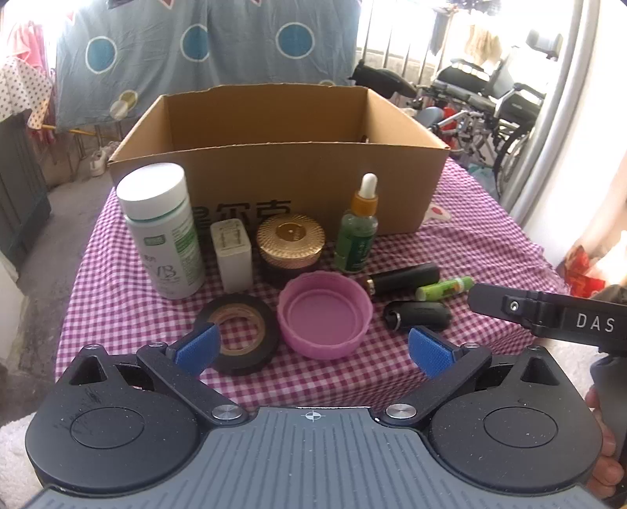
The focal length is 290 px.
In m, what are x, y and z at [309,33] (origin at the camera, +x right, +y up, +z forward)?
(-0.025, 1.172, 1.209)

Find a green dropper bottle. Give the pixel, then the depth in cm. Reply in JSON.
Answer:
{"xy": [359, 231], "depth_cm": 23.6}

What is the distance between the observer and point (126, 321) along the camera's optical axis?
0.680 ft

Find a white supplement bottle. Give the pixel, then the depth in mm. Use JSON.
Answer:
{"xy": [162, 231], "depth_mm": 178}

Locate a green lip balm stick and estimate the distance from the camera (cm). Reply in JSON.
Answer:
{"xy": [444, 289], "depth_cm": 25.0}

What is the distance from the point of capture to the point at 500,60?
46.72 inches

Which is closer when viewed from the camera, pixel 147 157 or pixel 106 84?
pixel 147 157

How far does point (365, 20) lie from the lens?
123.6 cm

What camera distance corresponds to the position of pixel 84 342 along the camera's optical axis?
0.602ft

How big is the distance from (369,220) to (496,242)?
0.672 ft

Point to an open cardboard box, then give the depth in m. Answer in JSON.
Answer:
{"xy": [313, 180], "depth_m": 0.239}

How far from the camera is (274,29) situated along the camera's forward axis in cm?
114.7

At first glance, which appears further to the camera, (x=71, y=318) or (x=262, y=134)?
(x=262, y=134)

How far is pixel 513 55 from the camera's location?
108.6 centimetres

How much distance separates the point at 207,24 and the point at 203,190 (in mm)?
1427

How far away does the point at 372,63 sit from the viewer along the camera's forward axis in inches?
57.65

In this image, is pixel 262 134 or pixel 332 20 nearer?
pixel 262 134

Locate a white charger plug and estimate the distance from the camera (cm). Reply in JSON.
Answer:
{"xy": [231, 255], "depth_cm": 21.3}

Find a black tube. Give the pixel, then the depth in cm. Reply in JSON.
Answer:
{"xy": [403, 279], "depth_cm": 24.7}

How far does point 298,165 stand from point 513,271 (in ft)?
0.909

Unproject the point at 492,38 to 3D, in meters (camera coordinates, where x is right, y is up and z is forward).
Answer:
(1.228, 1.518, 1.309)

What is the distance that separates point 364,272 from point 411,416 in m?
0.216

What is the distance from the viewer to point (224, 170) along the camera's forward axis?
21.1cm
